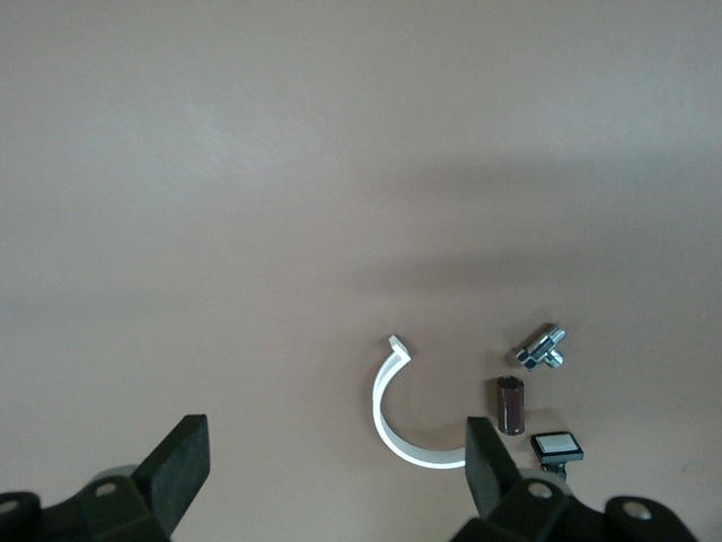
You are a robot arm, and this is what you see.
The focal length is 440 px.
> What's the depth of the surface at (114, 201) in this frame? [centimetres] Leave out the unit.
45.6
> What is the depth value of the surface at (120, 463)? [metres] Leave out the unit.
0.539
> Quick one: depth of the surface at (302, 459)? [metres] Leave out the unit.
0.538
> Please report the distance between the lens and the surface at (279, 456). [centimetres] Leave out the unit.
53.7
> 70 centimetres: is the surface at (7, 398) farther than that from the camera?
nope
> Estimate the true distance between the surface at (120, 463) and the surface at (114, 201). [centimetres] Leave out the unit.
32.5
